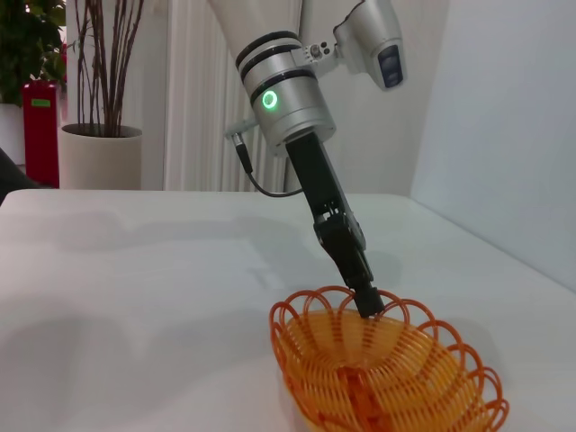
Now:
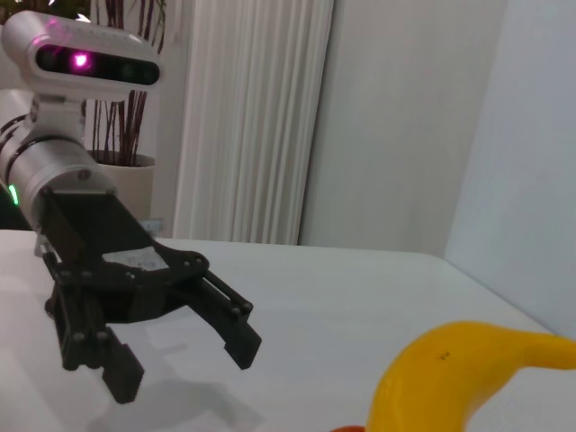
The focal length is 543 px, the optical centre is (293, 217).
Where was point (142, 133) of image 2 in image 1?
[126, 105]
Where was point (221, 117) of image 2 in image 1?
[204, 85]
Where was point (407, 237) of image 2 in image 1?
[381, 186]
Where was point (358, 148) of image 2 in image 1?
[334, 108]
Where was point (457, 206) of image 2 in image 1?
[420, 152]
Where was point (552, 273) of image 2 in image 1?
[494, 199]
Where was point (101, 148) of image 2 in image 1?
[86, 121]
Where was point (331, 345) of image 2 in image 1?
[317, 259]
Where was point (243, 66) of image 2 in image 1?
[222, 34]
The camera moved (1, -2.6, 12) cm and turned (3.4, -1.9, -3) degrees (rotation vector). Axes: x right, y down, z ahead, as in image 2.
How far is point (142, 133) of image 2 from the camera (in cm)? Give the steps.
Match in image 1: (126, 105)
Lens distortion: small
Corrected for the turn = (126, 105) rotated by (-3.4, 1.9, 3) degrees = (152, 131)
Parallax in x = 152 - 142 = 10 px
Pixels from centre = 152 - 293 = -141 px
Depth = (focal length * move right - pixels from centre * move ahead) / parallax = (543 * 1 - (-141) * 12) / 10 = (543 - (-1692)) / 10 = 2235 / 10 = 223.5 cm
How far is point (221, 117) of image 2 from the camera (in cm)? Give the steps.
Match in image 1: (204, 85)
Lens distortion: small
Corrected for the turn = (204, 85) rotated by (-3.4, 1.9, 3) degrees = (229, 115)
Parallax in x = 229 - 221 = 8 px, too small to triangulate
Depth by eye ≈ 163.0 cm
